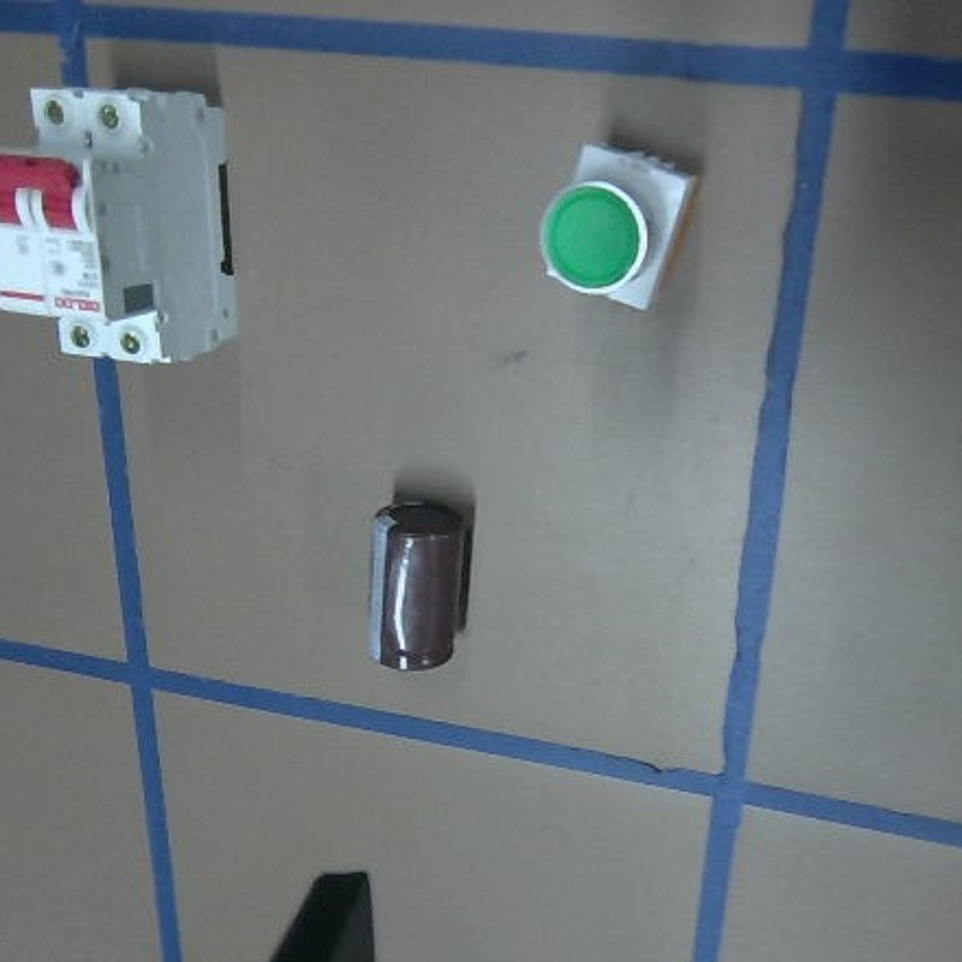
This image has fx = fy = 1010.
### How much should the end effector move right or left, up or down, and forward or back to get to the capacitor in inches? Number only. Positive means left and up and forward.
2.7, 1.5, 6.7

